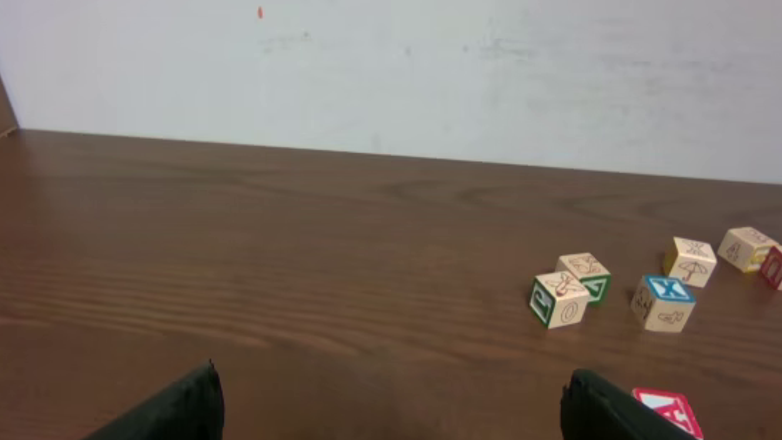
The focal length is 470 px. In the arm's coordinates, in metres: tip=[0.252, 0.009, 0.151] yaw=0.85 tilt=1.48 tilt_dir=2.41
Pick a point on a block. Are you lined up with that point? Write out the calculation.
Block: pixel (582, 265)
Spot straight below the gripper: below the image
Gap right in the image ≈ 0.161 m
Gap up in the image ≈ 0.238 m
Image right, in the arm's axes = (cos(yaw), sin(yaw)) = (cos(0.85), sin(0.85)) = (0.660, 0.751)
Image up, in the arm's axes = (-sin(yaw), cos(yaw)) = (-0.751, 0.660)
Move = gap right × image right + gap up × image up = 0.161 × (0.660, 0.751) + 0.238 × (-0.751, 0.660) = (-0.072, 0.278) m
Goal = tip + move = (0.252, 0.009) + (-0.072, 0.278) = (0.180, 0.287) m
Length of the move = √((-0.072)² + 0.278²) = 0.287 m
Lined up (within 0.02 m)? 0.287 ≥ 0.02, so no
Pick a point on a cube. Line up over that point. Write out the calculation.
Cube: pixel (662, 299)
Spot straight below the gripper: below the image
Gap right in the image ≈ 0.208 m
Gap up in the image ≈ 0.199 m
Image right, in the arm's axes = (cos(yaw), sin(yaw)) = (cos(0.85), sin(0.85)) = (0.660, 0.751)
Image up, in the arm's axes = (-sin(yaw), cos(yaw)) = (-0.751, 0.660)
Move = gap right × image right + gap up × image up = 0.208 × (0.660, 0.751) + 0.199 × (-0.751, 0.660) = (-0.012, 0.288) m
Goal = tip + move = (0.252, 0.009) + (-0.012, 0.288) = (0.240, 0.297) m
Length of the move = √((-0.012)² + 0.288²) = 0.288 m
Lined up to begin with (within 0.02 m)? 0.288 ≥ 0.02, so no
